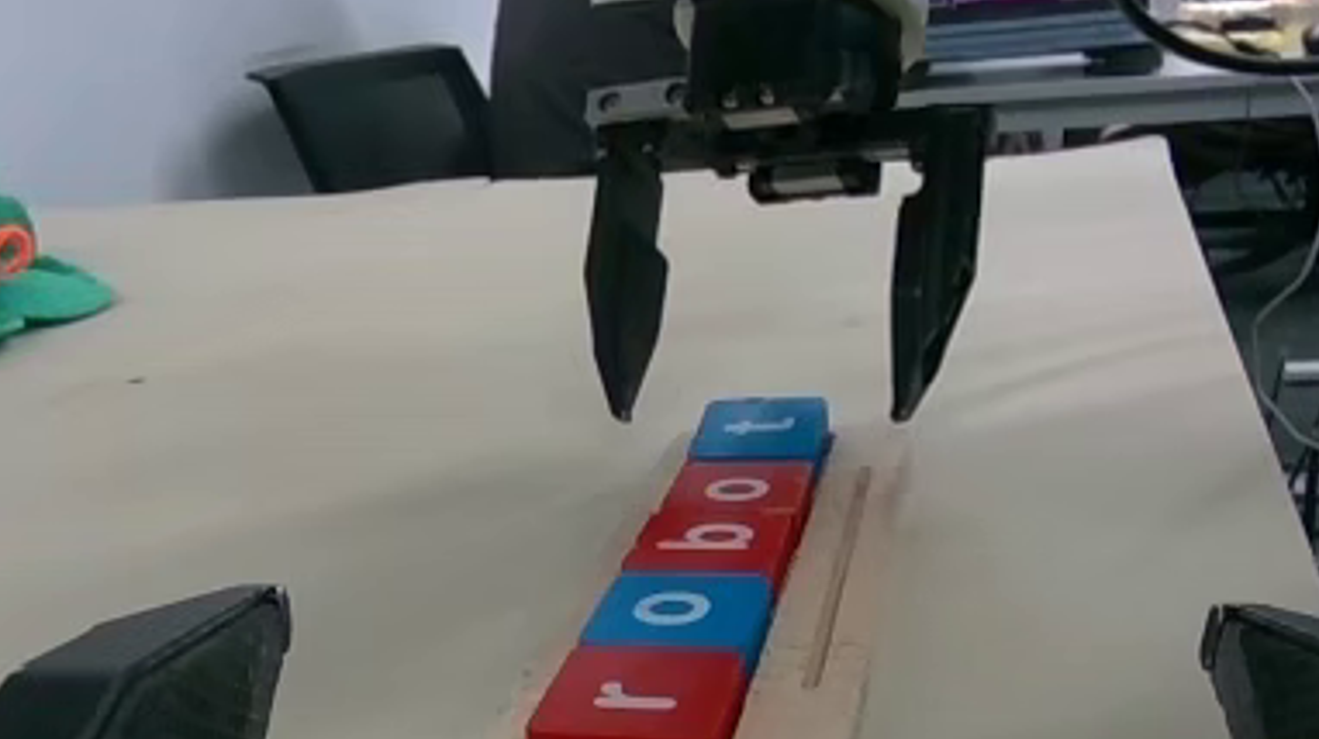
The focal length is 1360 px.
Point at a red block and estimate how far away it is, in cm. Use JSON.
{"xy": [623, 706], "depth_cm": 22.1}
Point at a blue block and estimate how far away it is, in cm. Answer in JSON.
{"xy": [654, 609], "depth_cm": 25.3}
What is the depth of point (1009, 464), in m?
0.331
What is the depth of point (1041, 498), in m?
0.314
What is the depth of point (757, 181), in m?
0.354
